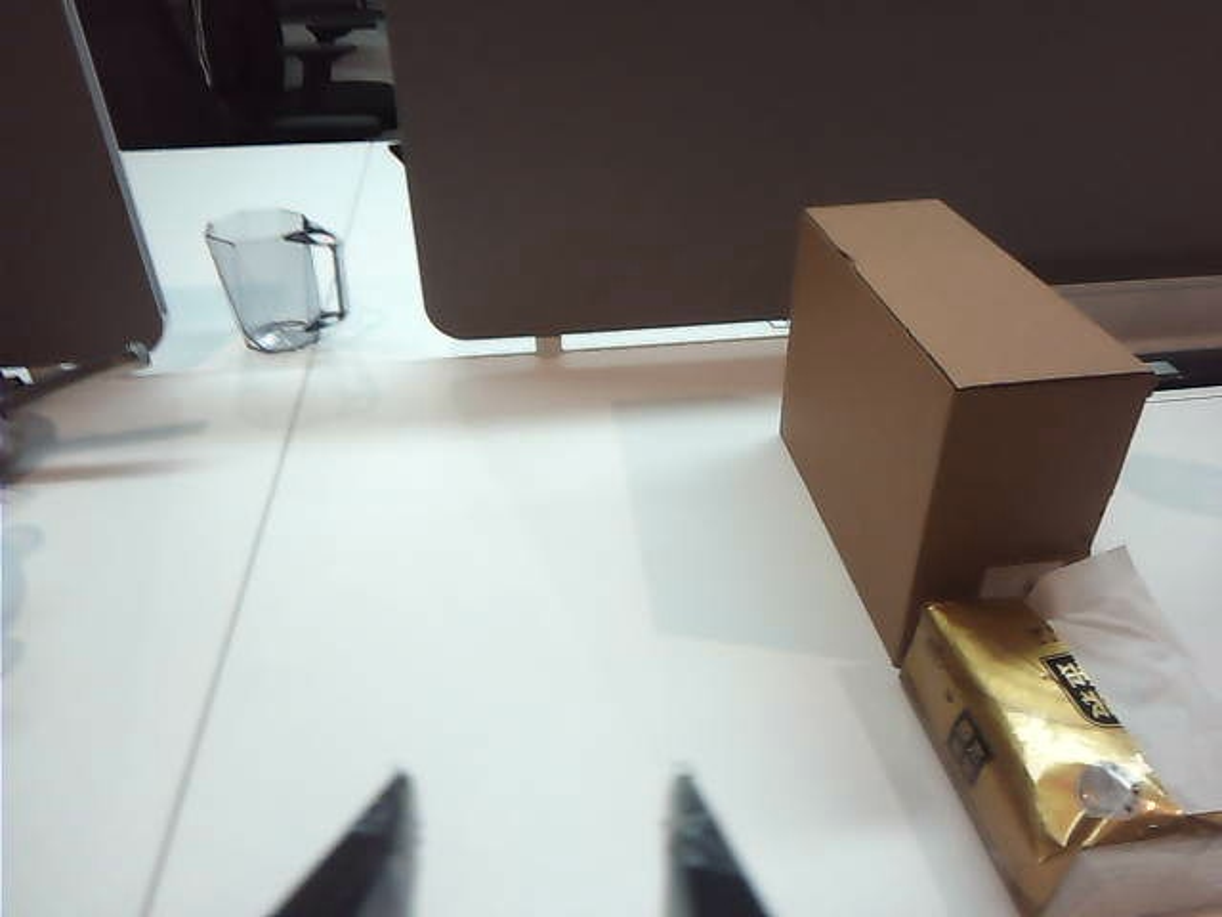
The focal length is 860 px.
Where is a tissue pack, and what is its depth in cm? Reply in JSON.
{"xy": [1079, 822], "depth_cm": 32.7}
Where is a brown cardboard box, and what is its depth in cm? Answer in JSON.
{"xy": [961, 411], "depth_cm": 37.4}
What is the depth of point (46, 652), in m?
0.468
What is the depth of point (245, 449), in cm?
63.1
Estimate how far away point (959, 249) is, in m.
0.492
